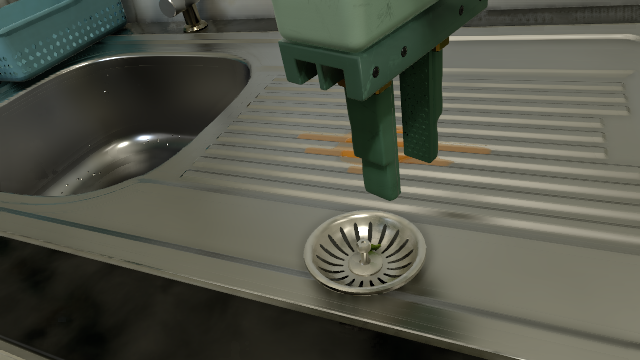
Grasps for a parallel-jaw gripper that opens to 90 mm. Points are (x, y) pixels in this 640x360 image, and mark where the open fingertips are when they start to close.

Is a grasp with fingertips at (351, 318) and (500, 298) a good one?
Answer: No

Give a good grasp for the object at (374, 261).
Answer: [[301, 270], [431, 254]]

